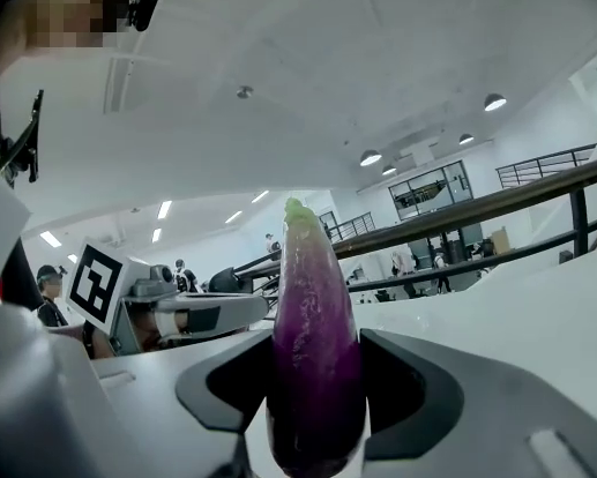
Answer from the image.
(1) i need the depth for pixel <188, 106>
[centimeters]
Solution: 186.6 centimeters
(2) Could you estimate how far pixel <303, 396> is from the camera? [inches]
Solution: 2.9 inches
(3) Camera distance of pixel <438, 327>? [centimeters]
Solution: 33.7 centimeters
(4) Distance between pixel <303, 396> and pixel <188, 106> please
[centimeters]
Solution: 297.6 centimeters
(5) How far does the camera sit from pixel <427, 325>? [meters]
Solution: 0.366 meters
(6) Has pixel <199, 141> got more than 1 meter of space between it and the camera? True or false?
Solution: true
